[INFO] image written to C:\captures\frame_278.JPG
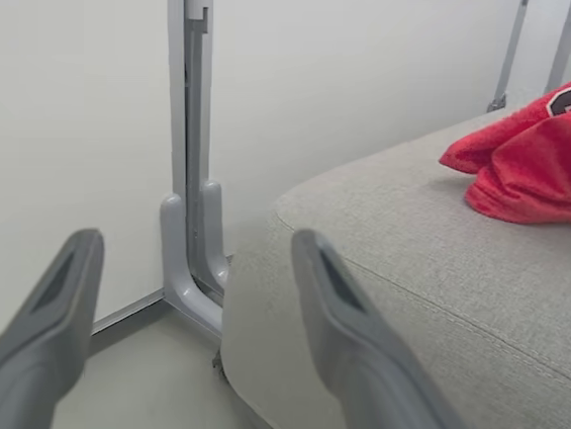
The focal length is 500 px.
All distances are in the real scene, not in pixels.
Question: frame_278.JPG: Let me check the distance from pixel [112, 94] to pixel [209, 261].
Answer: Approximately 33.7 cm.

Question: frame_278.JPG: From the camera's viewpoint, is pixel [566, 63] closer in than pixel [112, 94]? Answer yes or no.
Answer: no

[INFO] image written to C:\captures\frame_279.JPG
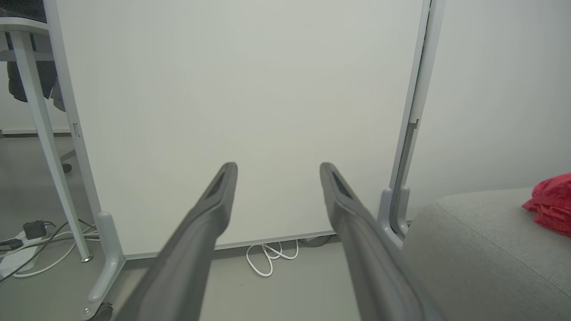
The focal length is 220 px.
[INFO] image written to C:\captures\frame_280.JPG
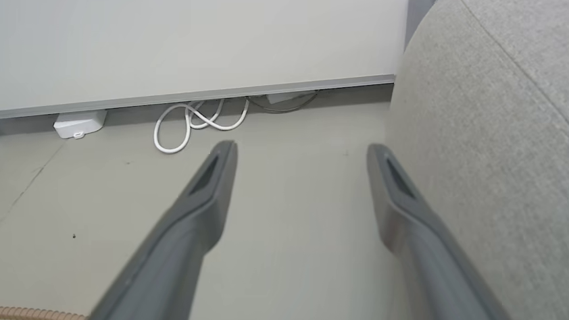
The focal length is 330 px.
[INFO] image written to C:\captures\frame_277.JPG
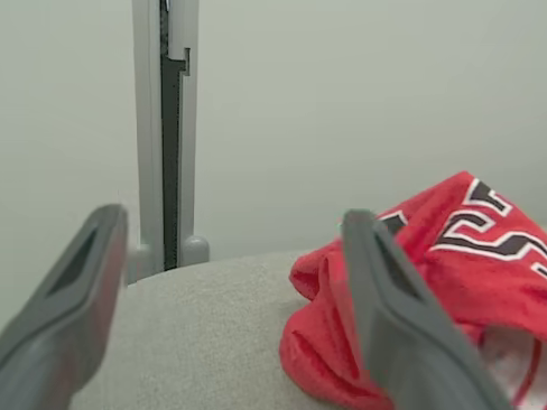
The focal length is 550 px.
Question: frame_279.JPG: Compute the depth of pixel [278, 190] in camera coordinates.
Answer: Its depth is about 73.0 cm.

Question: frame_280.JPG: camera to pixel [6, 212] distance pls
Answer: Roughly 61.2 cm from the viewpoint.

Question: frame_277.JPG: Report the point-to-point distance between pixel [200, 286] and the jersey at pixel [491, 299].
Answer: About 27.3 cm apart.

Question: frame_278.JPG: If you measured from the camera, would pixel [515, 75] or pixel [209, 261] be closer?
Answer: Going with pixel [209, 261].

